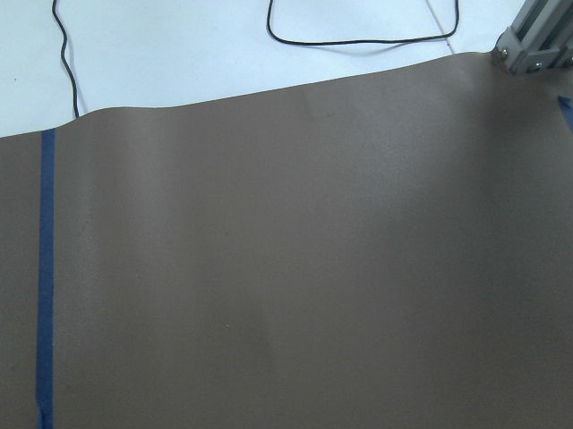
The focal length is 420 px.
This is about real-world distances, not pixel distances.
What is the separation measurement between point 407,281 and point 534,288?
82 millimetres

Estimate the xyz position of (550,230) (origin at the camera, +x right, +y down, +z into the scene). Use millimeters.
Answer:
(182, 9, 287)

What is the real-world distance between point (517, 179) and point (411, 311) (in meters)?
0.13

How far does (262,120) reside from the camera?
12.78 inches

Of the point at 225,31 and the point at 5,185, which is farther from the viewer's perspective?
the point at 225,31

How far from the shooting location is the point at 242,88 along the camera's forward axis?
472 mm

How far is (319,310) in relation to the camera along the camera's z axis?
0.26m

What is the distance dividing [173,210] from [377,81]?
7.57 inches

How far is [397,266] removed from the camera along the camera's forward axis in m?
0.28

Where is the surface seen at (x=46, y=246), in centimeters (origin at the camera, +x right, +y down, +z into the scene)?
(-16.3, 2.0, 28.2)

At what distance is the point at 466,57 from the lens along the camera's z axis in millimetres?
346

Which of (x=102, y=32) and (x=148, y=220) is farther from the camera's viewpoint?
(x=102, y=32)

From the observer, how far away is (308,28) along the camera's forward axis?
0.51m

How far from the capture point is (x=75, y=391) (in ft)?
0.80

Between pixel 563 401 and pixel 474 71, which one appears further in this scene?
pixel 474 71

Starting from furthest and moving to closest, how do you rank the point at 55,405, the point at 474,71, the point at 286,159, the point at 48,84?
the point at 48,84
the point at 474,71
the point at 286,159
the point at 55,405

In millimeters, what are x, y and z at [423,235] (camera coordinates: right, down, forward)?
(93, 13, 285)

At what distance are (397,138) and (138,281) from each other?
0.21 m

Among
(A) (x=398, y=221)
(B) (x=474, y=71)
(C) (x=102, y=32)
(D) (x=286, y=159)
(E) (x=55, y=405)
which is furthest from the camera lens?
(C) (x=102, y=32)

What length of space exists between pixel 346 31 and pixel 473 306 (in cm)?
37.7

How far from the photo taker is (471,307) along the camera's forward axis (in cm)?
26.5

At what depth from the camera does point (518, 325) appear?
0.853 ft

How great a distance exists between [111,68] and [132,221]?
281 millimetres
